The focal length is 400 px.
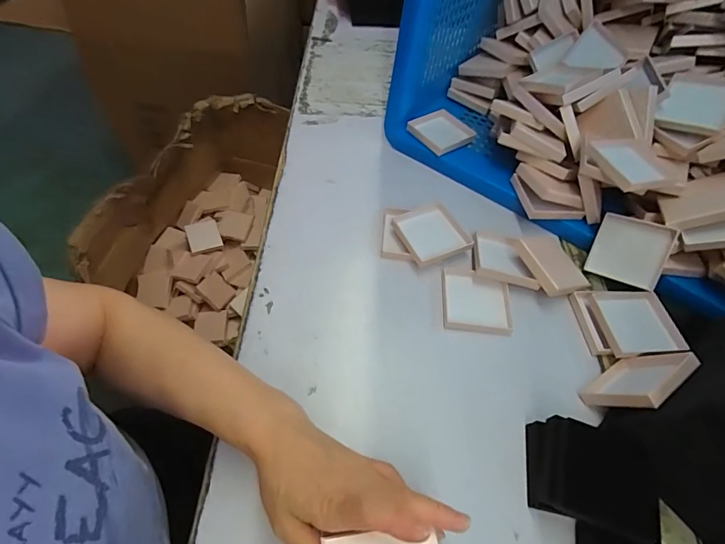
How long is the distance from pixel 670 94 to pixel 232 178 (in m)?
1.073

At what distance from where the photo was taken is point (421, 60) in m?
0.556

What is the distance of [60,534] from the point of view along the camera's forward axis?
0.174m

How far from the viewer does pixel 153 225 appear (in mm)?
1027

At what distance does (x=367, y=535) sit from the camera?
0.874ft

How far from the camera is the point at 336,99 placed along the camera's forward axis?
0.684 metres

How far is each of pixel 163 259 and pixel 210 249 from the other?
4.47 inches

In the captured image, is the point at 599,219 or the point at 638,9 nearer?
the point at 599,219

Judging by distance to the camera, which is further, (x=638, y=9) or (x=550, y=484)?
(x=638, y=9)

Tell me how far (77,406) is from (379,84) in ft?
2.235

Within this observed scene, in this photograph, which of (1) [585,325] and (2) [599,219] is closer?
(1) [585,325]

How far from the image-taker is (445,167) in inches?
23.02

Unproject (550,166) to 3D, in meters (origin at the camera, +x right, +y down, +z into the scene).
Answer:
(0.245, -0.137, 0.518)

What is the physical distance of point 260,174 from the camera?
4.152ft

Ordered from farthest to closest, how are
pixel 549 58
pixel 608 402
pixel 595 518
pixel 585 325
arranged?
pixel 549 58, pixel 585 325, pixel 608 402, pixel 595 518

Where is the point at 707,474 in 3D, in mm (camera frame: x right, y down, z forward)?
(276, 162, 318)

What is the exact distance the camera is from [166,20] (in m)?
1.247

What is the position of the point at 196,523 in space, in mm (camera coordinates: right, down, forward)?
(-137, 207, 328)

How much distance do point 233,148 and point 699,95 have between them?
1.050 metres

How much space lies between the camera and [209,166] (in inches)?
46.54

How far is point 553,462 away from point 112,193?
2.847ft

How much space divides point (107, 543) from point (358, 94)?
0.685 meters

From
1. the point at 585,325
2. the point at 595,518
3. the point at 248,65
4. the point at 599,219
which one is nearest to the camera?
the point at 595,518
